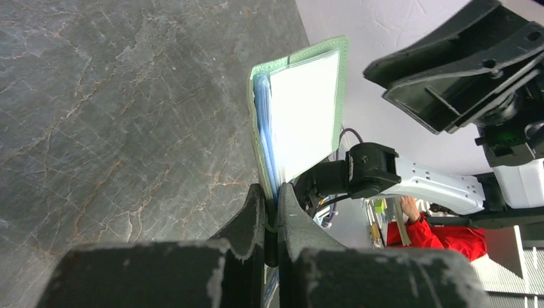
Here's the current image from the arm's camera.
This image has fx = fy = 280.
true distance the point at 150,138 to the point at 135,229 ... 7.9 cm
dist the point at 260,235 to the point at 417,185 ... 44.1 cm
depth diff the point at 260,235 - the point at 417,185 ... -37.2 cm
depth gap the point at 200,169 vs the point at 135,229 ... 7.3 cm
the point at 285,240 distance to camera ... 7.6 cm
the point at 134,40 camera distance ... 24.9 cm
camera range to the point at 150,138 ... 24.7 cm
